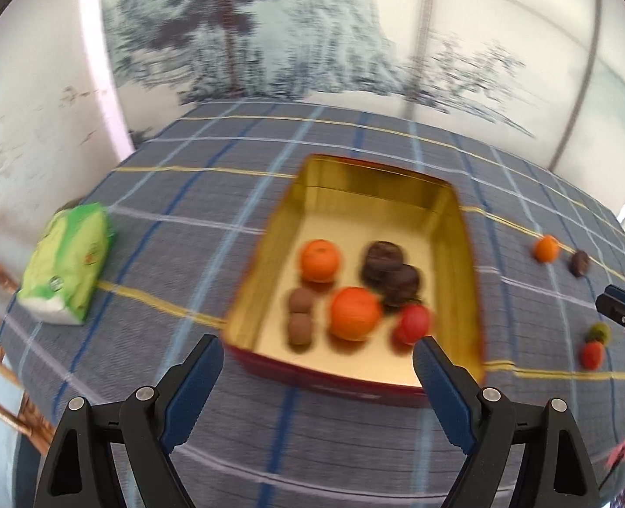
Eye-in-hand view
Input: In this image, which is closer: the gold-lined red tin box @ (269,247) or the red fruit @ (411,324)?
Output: The red fruit is nearer the lens.
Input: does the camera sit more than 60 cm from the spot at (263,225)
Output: nope
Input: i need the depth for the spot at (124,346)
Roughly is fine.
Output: 19 cm or so.
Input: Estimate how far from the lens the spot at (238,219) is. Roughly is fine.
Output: That's 29 cm.
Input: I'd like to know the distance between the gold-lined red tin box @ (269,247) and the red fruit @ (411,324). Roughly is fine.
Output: Around 13 cm.
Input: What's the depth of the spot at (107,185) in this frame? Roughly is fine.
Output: 35 cm from the camera.
